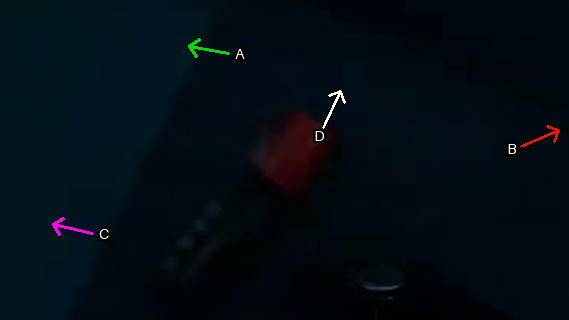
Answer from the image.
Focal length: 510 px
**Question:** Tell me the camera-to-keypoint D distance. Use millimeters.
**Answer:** I'd estimate 121 mm.

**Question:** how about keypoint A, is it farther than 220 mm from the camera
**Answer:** no

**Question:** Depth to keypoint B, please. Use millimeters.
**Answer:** Roughly 118 mm.

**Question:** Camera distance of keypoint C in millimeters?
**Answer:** About 120 mm from the camera.

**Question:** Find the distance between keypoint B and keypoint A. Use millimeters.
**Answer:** Roughly 90 mm.

